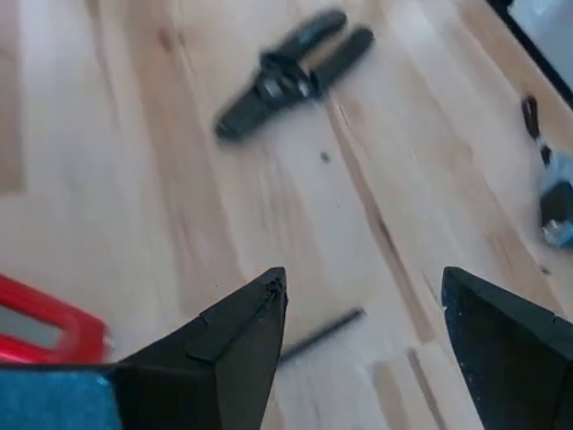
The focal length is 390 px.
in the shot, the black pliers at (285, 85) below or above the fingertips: above
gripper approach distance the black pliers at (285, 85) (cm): 16.6
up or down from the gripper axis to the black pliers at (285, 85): up
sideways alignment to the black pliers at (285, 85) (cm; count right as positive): -4.2
